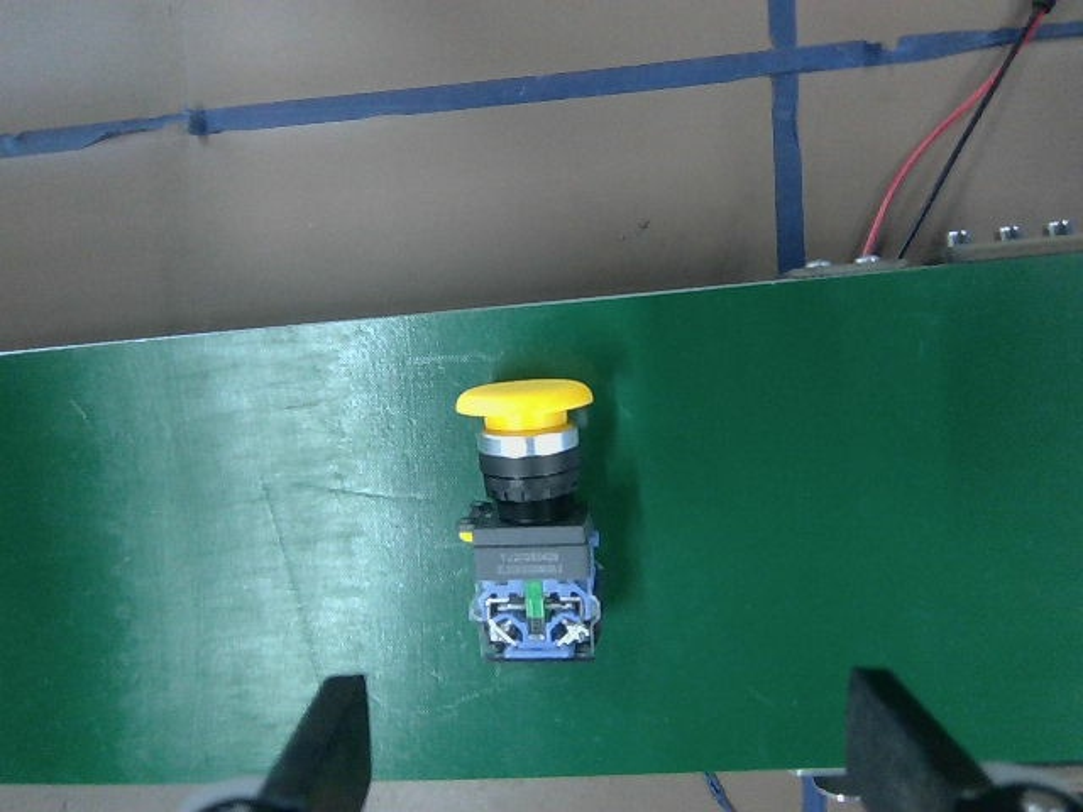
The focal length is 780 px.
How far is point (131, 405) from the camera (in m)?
0.263
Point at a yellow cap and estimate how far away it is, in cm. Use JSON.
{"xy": [535, 405], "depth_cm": 22.0}
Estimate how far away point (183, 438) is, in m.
0.262
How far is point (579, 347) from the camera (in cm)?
24.4
